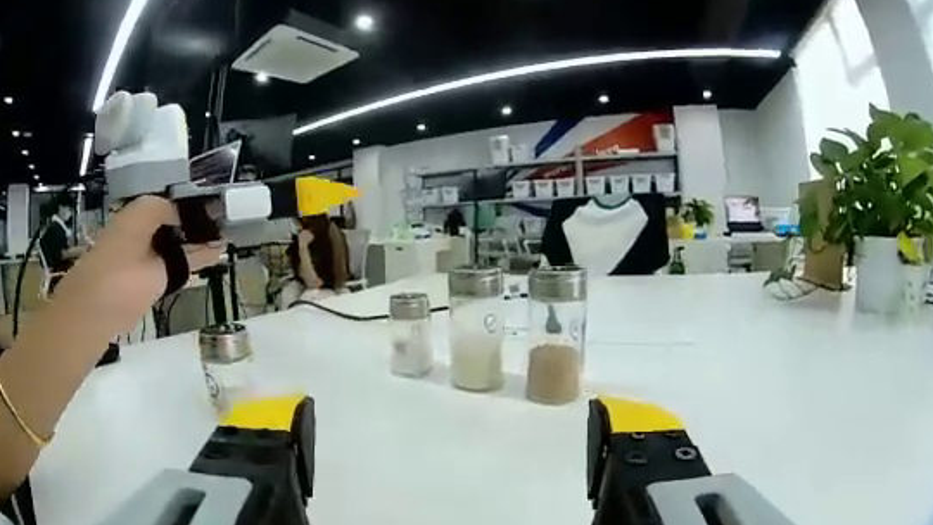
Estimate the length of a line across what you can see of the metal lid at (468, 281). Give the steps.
Actual span: about 5.1 cm
Opposite edges: (448, 281), (501, 281)
Apparent span = 501 - 448 = 53 px
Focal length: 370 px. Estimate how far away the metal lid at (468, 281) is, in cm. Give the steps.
Distance from the camera = focal length * actual span / apparent span = 370 * 5.1 / 53 = 35.6 cm
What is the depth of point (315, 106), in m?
4.872
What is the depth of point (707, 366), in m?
0.317
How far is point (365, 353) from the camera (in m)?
0.465
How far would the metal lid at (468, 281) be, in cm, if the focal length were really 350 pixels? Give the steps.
Distance from the camera = focal length * actual span / apparent span = 350 * 5.1 / 53 = 33.7 cm
